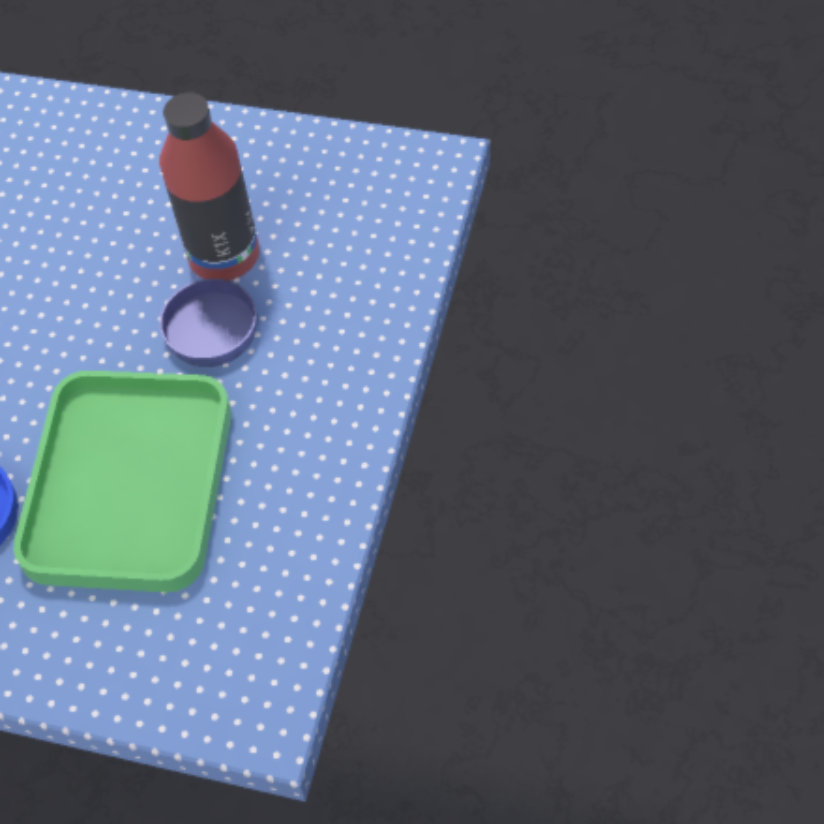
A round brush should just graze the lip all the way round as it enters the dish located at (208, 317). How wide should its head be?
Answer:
about 2.6 inches
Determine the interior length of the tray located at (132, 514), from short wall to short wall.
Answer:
about 5.7 inches
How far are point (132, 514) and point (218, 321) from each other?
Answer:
about 6.4 inches
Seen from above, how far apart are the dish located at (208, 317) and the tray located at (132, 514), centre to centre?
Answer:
about 5.2 inches
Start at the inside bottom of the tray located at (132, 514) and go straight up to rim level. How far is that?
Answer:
about 0.5 inches
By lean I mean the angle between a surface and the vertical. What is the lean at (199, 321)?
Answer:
about 90°
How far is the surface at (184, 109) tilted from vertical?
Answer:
about 90°
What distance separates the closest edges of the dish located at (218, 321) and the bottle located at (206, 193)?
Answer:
about 0.3 inches
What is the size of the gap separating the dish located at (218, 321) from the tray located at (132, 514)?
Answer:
about 0.6 inches
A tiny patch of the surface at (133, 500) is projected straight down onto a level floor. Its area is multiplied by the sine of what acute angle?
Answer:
about 90°
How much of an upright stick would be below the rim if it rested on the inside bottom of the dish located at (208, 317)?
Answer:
about 0.5 inches
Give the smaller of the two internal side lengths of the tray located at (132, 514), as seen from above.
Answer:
about 4.4 inches
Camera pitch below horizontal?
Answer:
about 57°
